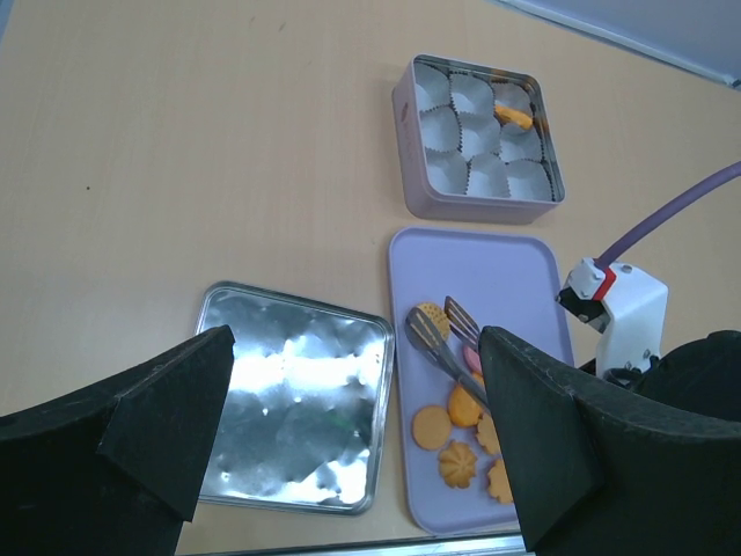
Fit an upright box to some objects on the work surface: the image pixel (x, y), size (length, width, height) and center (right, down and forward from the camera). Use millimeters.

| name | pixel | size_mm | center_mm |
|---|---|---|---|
| square metal tin | [420, 198] | [184, 182, 41] | [120, -153, 538] |

